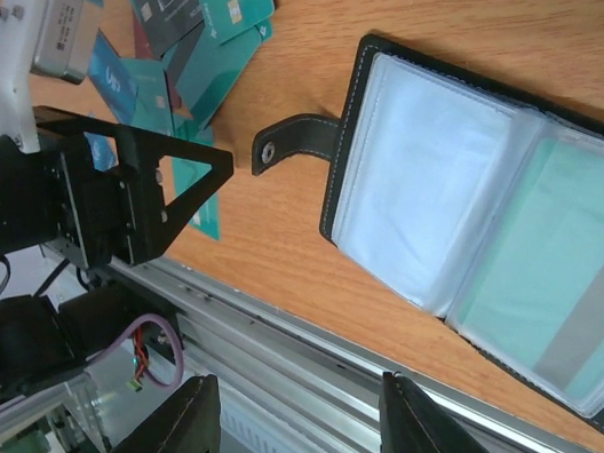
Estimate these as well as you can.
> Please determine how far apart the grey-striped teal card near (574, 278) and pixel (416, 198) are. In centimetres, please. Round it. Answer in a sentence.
It comes to 6 centimetres.
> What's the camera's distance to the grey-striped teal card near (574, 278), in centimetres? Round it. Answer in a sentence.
It's 15 centimetres away.
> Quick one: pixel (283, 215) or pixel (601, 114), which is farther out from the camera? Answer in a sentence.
I'd go with pixel (283, 215).
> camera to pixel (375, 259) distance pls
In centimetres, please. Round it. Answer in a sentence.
Its depth is about 21 centimetres.
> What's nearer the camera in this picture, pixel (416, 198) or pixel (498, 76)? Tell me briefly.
pixel (498, 76)
